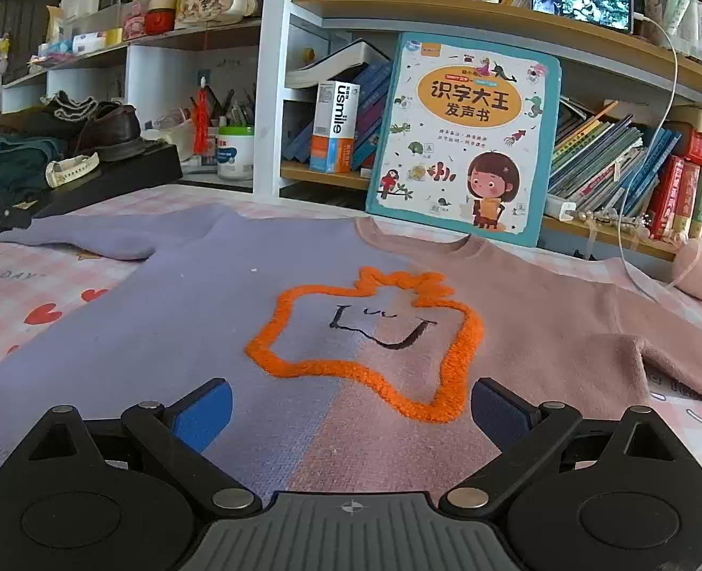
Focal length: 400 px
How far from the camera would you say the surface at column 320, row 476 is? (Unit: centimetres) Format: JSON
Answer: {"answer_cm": 13.7}
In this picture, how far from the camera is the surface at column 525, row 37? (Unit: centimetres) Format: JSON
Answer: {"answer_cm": 48.7}
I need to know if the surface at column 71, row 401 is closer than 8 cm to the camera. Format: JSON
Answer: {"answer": false}
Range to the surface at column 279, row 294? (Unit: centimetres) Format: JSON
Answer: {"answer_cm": 28.7}
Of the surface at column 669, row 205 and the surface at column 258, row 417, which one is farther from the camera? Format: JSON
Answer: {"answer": "surface at column 669, row 205"}
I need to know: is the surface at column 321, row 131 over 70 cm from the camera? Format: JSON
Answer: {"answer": false}
